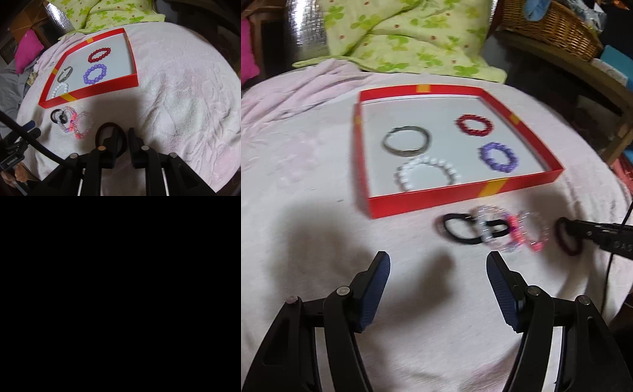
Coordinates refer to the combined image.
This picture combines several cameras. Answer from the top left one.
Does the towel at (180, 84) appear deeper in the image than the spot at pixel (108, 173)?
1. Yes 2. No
1
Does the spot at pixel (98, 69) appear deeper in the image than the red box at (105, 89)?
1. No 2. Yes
2
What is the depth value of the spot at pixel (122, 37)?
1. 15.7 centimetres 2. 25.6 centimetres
2
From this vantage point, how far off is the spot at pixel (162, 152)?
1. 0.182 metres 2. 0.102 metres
2
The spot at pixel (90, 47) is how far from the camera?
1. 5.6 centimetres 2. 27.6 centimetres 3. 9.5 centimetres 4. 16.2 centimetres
2
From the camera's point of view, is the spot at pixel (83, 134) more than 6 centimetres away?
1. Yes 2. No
1
